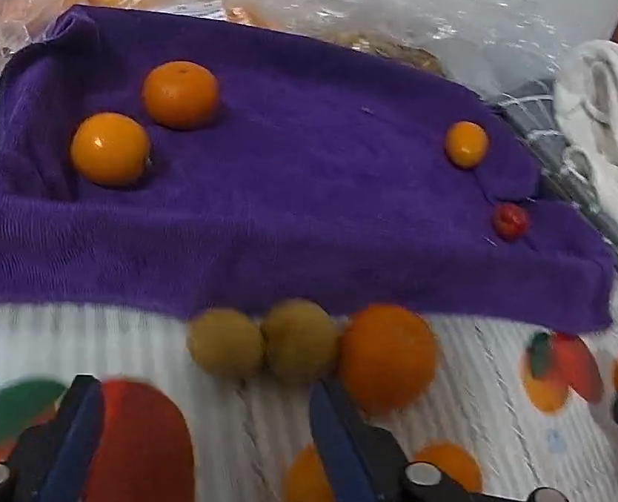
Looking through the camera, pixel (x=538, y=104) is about 42.0 cm away.
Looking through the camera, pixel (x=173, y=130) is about 22.9 cm away.
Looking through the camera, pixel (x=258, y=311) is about 16.6 cm away.
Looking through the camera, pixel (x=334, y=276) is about 17.0 cm away.
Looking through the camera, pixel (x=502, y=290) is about 21.6 cm away.
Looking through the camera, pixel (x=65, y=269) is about 13.5 cm away.
